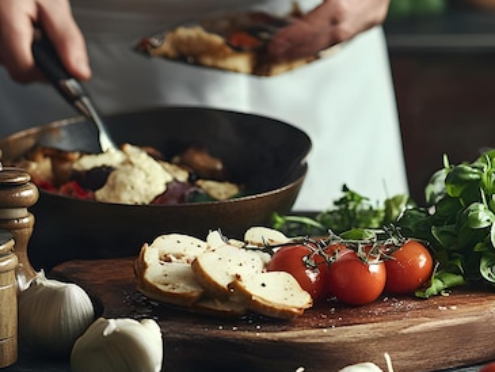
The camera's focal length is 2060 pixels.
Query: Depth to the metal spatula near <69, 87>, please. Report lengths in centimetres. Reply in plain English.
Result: About 185 centimeters.
